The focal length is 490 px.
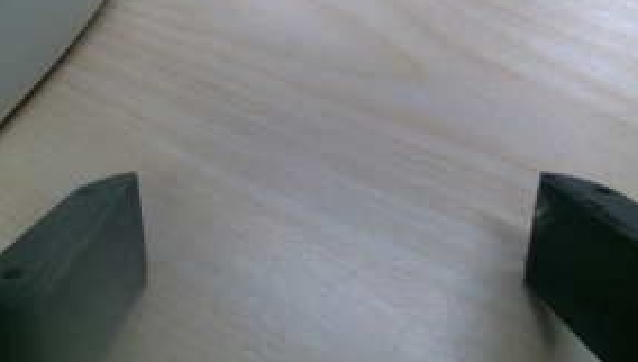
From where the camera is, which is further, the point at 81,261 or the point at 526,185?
the point at 526,185

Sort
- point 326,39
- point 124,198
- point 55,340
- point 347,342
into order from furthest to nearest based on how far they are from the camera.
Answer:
point 326,39 > point 347,342 > point 124,198 > point 55,340

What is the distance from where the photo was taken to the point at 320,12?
15.4cm

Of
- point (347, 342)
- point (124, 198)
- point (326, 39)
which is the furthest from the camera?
point (326, 39)

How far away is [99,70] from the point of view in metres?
0.145

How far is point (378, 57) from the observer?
0.482ft

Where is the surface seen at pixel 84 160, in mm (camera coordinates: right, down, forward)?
(-66, -6, 133)

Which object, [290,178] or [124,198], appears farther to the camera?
[290,178]

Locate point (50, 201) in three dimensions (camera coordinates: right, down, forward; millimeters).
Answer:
(-72, 5, 128)

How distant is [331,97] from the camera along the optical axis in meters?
0.141

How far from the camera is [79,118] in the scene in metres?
0.139

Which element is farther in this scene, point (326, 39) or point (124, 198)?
point (326, 39)

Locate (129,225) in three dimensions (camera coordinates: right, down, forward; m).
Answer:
(-0.036, 0.008, 0.090)

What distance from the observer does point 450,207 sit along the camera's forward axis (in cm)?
12.7

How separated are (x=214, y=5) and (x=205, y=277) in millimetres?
89

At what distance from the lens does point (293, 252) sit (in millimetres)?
121

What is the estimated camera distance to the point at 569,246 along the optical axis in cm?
8.7

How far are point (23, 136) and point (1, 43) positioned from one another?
26 mm

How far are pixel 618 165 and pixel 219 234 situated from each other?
0.348 feet

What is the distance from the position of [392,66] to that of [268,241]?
0.210ft

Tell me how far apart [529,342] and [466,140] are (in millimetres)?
53

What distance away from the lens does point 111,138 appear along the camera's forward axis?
5.34 inches
